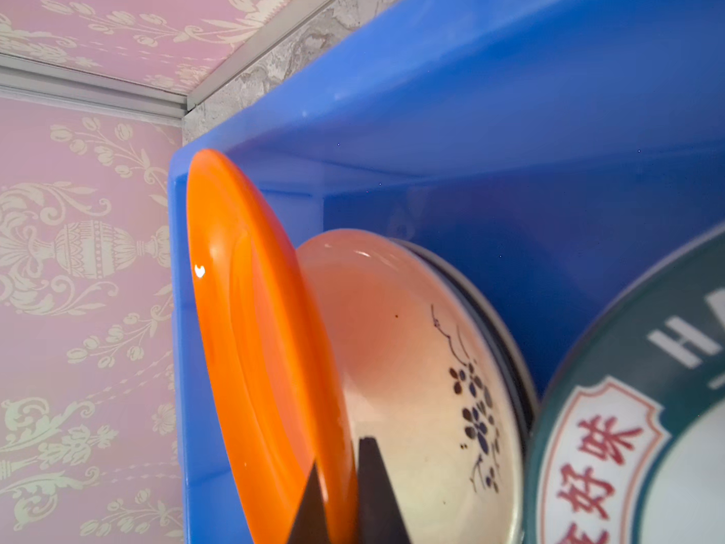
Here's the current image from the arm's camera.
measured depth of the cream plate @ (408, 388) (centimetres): 15.8
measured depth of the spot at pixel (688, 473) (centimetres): 9.3
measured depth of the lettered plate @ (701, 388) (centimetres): 8.7
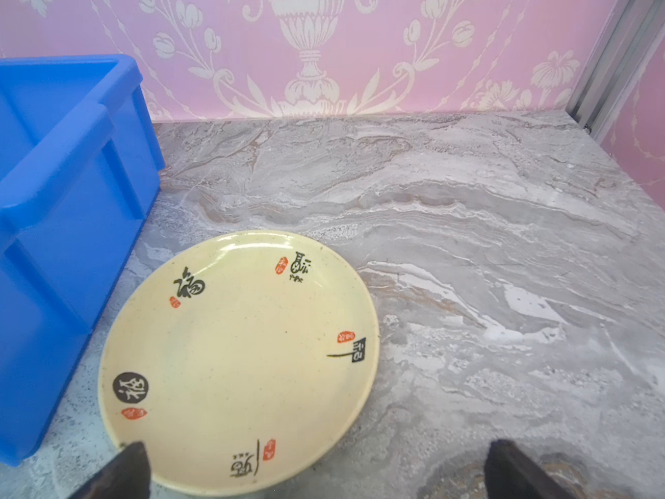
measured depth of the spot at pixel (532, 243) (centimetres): 26.2
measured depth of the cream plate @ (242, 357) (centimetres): 19.7
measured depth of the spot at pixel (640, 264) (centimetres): 24.9
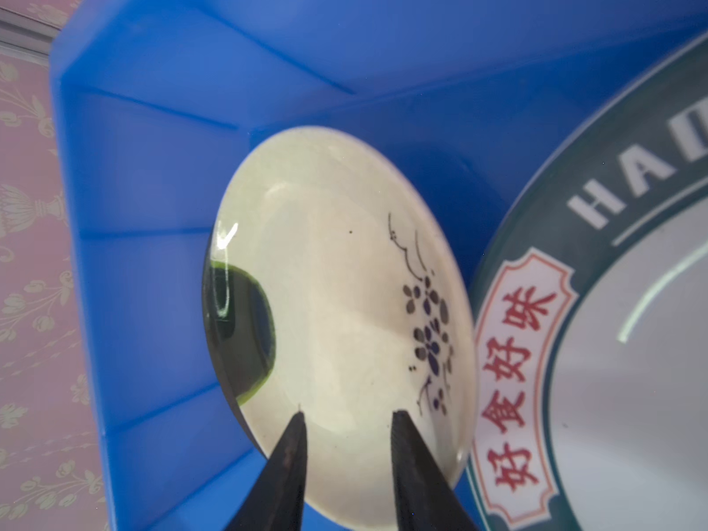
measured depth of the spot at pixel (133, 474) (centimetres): 16.4
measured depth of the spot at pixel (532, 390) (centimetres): 9.3
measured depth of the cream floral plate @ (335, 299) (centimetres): 13.6
